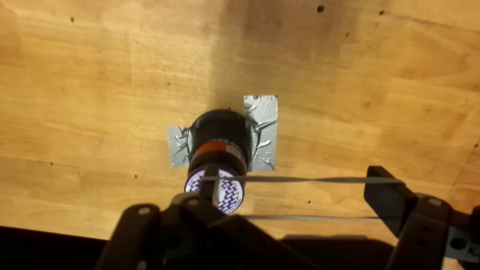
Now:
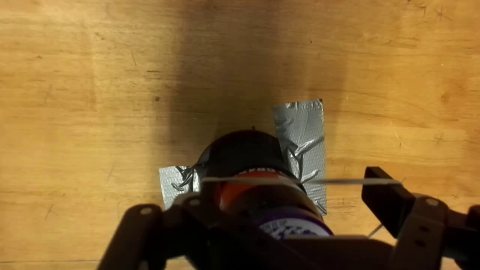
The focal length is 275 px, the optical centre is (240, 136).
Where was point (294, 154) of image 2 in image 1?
[255, 129]
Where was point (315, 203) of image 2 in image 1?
[267, 162]
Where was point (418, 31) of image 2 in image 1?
[351, 57]
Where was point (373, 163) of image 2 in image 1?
[311, 142]
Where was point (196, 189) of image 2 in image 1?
[190, 142]
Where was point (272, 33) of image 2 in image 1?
[247, 49]
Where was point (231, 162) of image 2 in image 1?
[207, 131]
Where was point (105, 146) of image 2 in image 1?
[136, 108]
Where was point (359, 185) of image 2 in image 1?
[299, 155]
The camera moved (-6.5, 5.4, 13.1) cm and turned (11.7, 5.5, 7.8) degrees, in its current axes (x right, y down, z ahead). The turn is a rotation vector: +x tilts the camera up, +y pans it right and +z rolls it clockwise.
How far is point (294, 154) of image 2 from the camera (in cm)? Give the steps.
Match in image 1: (255, 129)
Lens distortion: small
Corrected for the turn = (255, 129) rotated by (-11.7, -5.5, -7.8) degrees = (231, 185)
Shift in x = 231 - 294 = -63 px
Pixels from centre = 231 - 240 = -9 px
Depth = (focal length * move right - pixels from centre * move ahead) / shift = (275 * (-6.5) - (-9) * 13.1) / (-63) = (-1787.5 - (-117.9)) / (-63) = -1669.6 / (-63) = 26.5 cm
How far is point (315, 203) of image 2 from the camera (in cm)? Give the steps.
Match in image 1: (267, 162)
Lens distortion: small
Corrected for the turn = (267, 162) rotated by (-11.7, -5.5, -7.8) degrees = (248, 218)
Shift in x = 248 - 315 = -67 px
Pixels from centre = 248 - 240 = 8 px
Depth = (focal length * move right - pixels from centre * move ahead) / shift = (275 * (-6.5) - 8 * 13.1) / (-67) = (-1787.5 - 104.8) / (-67) = -1892.3 / (-67) = 28.2 cm
